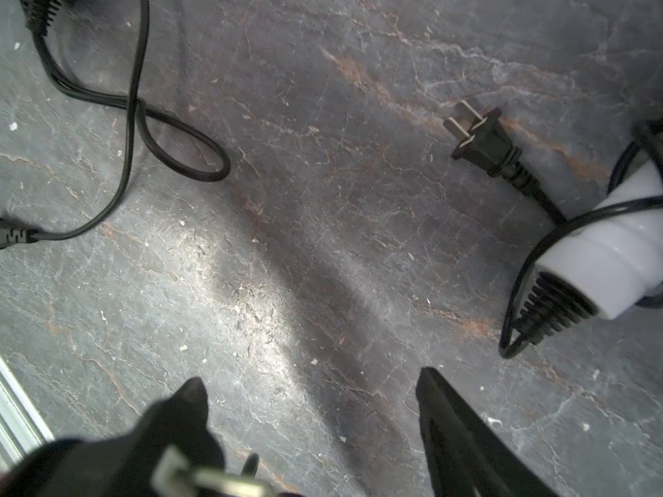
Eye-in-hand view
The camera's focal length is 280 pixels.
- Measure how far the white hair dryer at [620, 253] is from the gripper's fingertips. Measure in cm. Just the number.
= 13.6
